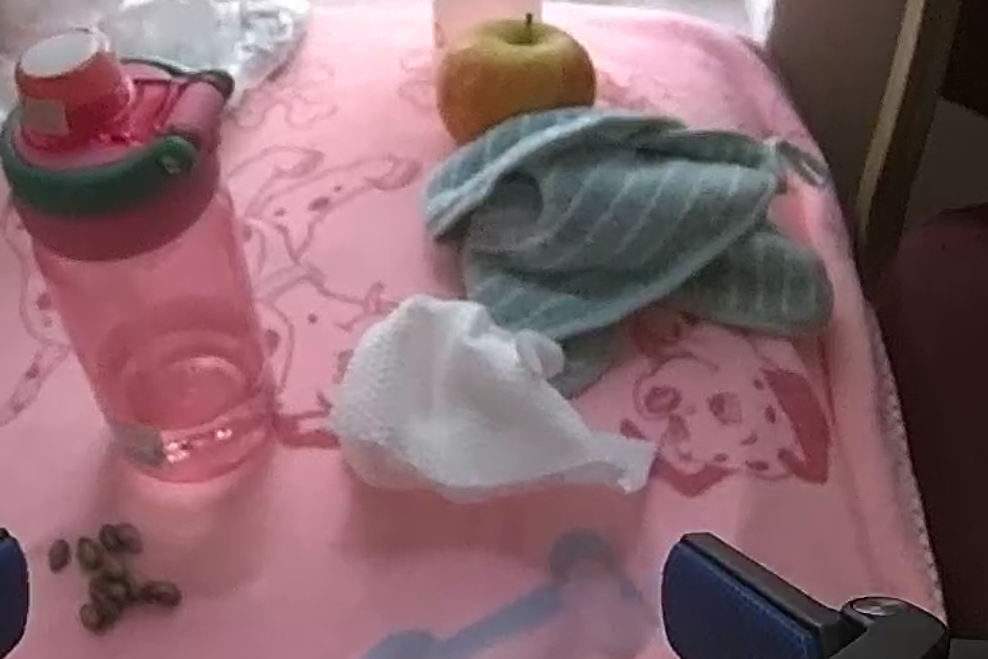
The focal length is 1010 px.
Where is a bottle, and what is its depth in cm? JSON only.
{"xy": [110, 146], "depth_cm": 29.7}
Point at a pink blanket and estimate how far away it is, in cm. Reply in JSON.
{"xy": [358, 646], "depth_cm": 35.3}
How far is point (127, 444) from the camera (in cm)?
39.4
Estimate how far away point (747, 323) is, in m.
0.430
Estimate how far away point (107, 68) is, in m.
0.295
